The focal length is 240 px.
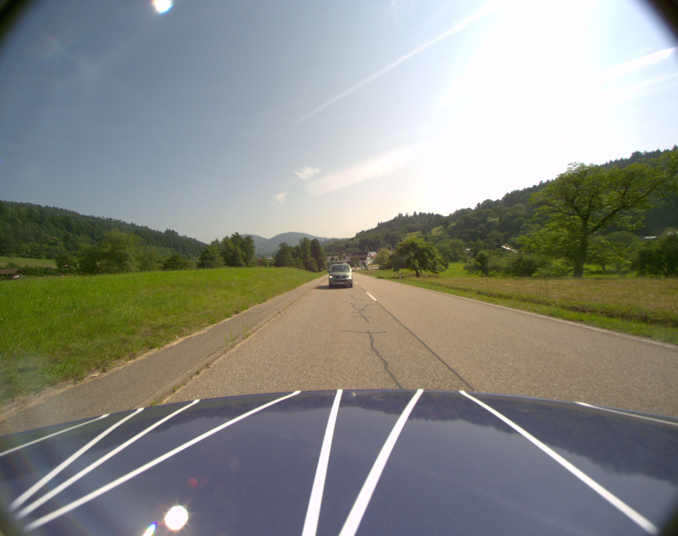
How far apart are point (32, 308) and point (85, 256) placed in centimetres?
9363

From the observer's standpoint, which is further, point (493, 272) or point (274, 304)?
point (493, 272)

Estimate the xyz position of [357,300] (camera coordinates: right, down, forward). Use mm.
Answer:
(893, 1518, 12242)

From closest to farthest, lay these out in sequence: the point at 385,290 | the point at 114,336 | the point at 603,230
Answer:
the point at 114,336 < the point at 385,290 < the point at 603,230

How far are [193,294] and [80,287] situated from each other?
328 cm

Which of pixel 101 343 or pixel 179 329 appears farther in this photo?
pixel 179 329

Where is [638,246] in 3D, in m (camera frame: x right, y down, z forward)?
(50.09, -4.04, 40.05)

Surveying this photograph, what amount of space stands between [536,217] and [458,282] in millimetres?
12612

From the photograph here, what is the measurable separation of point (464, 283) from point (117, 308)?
19.2 meters

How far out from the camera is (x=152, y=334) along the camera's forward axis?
214 inches

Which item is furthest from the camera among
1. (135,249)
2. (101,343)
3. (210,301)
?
(135,249)

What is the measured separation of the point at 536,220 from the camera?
2354 centimetres

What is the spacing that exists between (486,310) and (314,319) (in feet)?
19.9

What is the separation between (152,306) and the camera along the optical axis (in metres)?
7.09

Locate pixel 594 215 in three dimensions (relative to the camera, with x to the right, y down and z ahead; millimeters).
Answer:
(25219, -5431, 23651)

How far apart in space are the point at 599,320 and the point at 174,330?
1165 centimetres

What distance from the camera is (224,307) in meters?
8.90

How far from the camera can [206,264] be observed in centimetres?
7743

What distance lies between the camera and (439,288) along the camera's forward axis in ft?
53.8

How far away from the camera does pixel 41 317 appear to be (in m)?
4.99

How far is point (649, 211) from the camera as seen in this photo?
55.3 feet

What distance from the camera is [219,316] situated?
774 centimetres

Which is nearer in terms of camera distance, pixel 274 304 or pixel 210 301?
pixel 210 301
